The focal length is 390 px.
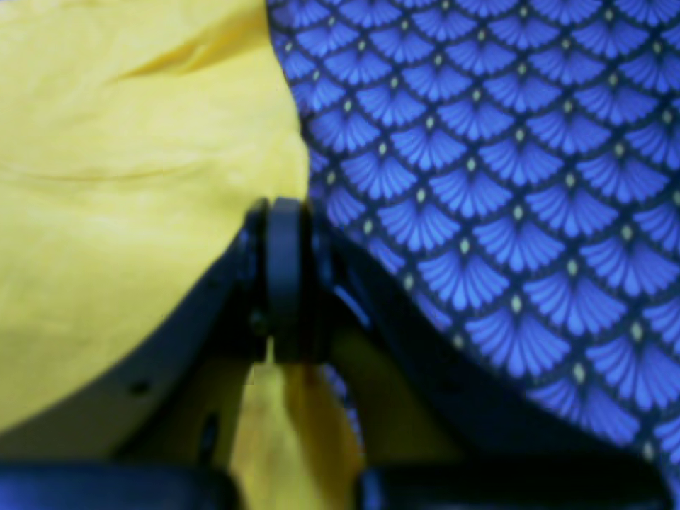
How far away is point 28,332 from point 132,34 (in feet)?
0.539

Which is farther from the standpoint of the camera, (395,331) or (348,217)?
(348,217)

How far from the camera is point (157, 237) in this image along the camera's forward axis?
0.157 m

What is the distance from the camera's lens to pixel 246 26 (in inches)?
7.93

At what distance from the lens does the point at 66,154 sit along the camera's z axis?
6.82 inches

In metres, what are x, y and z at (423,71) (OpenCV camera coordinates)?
(0.040, -0.089, 0.194)

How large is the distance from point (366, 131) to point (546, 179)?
7.8 cm

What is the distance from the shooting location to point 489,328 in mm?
147

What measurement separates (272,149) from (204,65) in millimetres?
68

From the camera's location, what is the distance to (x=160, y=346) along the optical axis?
0.065 metres

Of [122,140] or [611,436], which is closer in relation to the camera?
[611,436]

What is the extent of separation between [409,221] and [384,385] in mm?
101

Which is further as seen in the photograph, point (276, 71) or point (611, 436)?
point (276, 71)

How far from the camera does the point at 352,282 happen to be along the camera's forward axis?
8.4 centimetres

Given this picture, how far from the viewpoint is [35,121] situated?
181 millimetres

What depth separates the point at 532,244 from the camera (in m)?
0.159

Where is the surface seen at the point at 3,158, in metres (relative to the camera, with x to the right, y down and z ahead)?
(-0.164, -0.047, 0.173)
